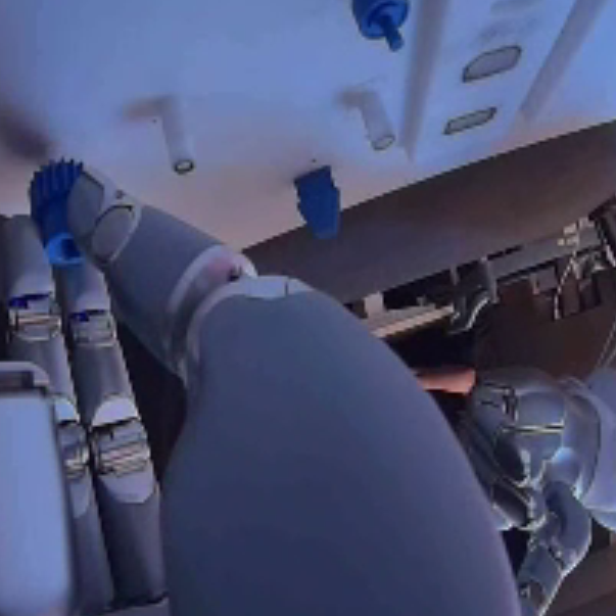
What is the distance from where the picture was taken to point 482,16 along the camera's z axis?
0.119 m

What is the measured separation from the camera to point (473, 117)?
18.1 cm

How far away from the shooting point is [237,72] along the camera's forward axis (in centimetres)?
12.0

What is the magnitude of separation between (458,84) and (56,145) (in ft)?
0.475

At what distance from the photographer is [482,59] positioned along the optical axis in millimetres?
140

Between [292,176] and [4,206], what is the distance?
0.129 meters

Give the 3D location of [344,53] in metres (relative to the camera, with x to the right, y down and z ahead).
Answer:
(0.015, -0.066, 0.130)

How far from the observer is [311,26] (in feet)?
0.371

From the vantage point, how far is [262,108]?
14.1cm

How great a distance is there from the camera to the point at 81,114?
106 millimetres

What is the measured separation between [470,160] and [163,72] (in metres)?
0.197

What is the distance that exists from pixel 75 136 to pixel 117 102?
1.8 cm

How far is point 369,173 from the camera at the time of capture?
22.4cm

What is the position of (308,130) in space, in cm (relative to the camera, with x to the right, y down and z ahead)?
(0.2, -5.8, 16.6)

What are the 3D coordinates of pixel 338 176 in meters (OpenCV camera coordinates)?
(0.017, -0.054, 0.214)

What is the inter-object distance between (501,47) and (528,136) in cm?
11.9

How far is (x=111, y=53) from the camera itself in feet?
0.302
